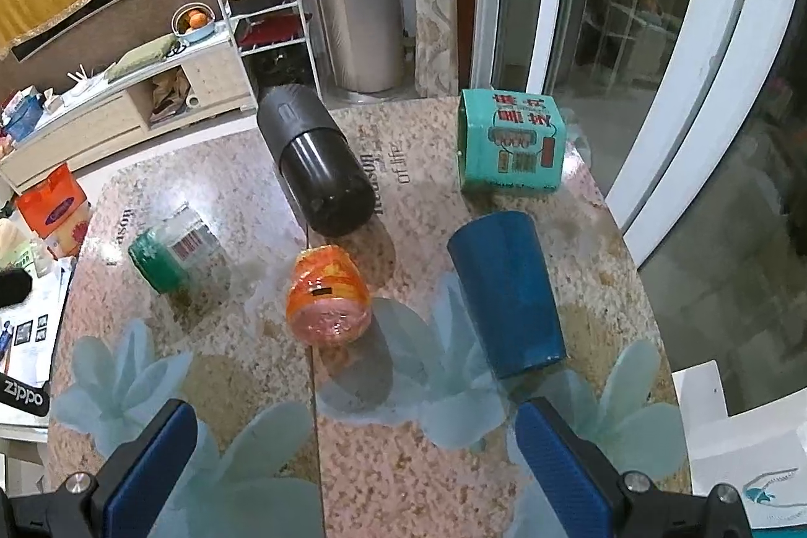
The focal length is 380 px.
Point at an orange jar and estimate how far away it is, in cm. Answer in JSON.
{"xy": [328, 298], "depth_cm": 26.0}
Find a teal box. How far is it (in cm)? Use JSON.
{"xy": [511, 143], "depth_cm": 28.5}
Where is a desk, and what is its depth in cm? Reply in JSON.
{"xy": [418, 521], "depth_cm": 24.2}
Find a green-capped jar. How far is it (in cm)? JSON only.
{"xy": [173, 255], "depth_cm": 31.6}
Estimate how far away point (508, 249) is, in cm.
25.7
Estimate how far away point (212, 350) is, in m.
0.323
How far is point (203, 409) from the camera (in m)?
0.299
